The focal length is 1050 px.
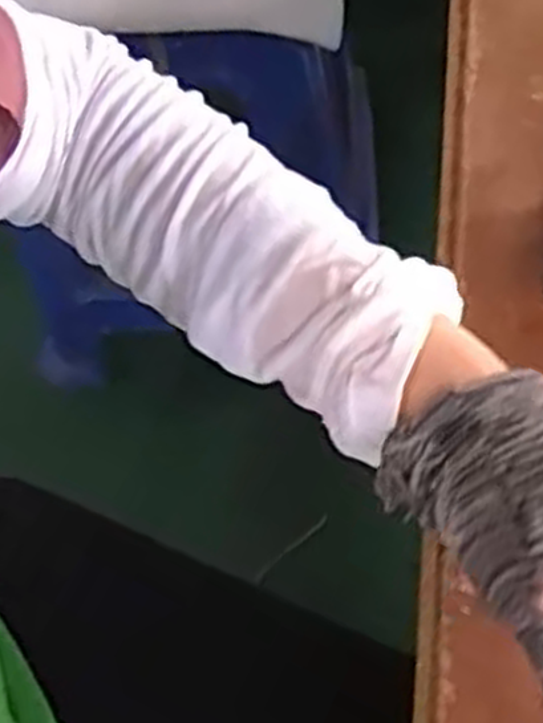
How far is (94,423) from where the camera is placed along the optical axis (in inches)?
48.09

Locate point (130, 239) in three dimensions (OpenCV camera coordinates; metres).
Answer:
(-0.053, -0.046, 0.393)

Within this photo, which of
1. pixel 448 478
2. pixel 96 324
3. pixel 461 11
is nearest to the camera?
pixel 448 478

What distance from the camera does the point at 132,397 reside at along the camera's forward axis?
48.18 inches

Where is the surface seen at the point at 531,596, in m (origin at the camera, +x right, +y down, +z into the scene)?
(0.067, 0.060, 0.275)

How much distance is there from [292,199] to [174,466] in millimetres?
869

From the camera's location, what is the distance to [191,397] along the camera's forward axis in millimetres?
1222

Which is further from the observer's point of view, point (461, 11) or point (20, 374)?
point (20, 374)

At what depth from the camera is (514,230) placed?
467mm

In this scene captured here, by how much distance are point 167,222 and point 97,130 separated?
0.045 metres

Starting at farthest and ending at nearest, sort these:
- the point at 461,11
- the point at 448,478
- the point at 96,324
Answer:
1. the point at 96,324
2. the point at 461,11
3. the point at 448,478

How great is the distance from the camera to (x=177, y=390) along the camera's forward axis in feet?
4.015

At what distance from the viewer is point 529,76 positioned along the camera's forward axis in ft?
1.664

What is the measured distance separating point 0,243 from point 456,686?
37.10 inches

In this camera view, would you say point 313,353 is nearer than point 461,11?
Yes

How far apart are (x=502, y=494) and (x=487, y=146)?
0.812 ft

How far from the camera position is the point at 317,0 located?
2.600ft

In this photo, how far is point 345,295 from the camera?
338 mm

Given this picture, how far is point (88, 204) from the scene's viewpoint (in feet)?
1.302

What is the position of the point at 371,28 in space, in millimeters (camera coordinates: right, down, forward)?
(137, -459, 1405)

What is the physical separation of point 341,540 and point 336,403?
858mm

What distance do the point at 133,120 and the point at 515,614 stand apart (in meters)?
0.219
